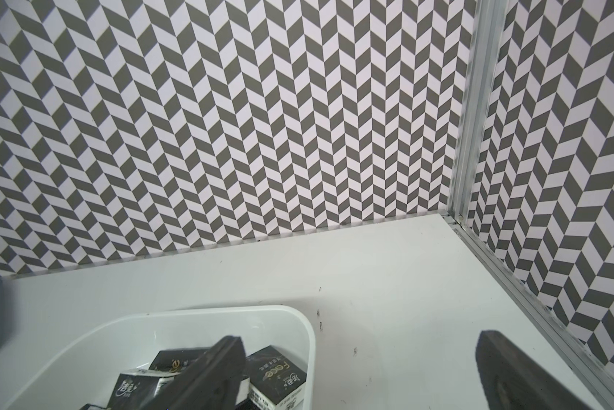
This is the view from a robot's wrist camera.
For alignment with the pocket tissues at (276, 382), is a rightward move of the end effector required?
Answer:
no
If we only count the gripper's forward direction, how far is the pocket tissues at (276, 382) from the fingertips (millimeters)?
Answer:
Still 73mm.
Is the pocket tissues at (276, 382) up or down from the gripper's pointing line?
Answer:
Move the gripper down.
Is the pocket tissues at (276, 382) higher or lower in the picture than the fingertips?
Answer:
The pocket tissues at (276, 382) is lower in the picture.
